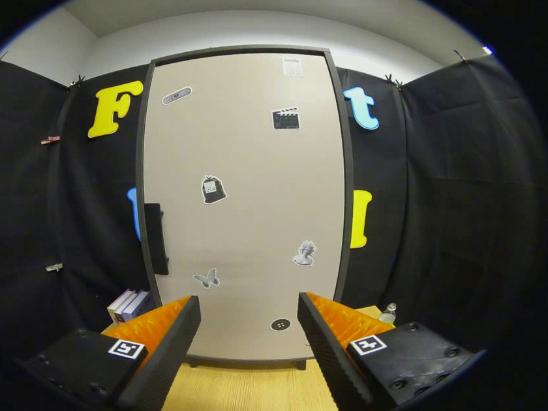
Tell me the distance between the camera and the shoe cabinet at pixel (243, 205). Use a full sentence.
The camera's distance to the shoe cabinet at pixel (243, 205) comes out to 0.365 m.

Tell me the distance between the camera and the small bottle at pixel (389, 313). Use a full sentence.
The camera's distance to the small bottle at pixel (389, 313) comes out to 0.559 m.

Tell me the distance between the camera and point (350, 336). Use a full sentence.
The camera's distance to point (350, 336) comes out to 0.081 m.

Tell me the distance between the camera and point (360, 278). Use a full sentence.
The camera's distance to point (360, 278) comes out to 1.061 m.

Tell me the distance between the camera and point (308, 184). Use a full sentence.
The camera's distance to point (308, 184) comes out to 0.369 m.

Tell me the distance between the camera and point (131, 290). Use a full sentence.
The camera's distance to point (131, 290) comes out to 0.570 m.

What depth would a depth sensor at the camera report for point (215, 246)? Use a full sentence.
Point (215, 246) lies at roughly 0.368 m from the camera.

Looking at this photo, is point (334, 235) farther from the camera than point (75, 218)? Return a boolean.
false

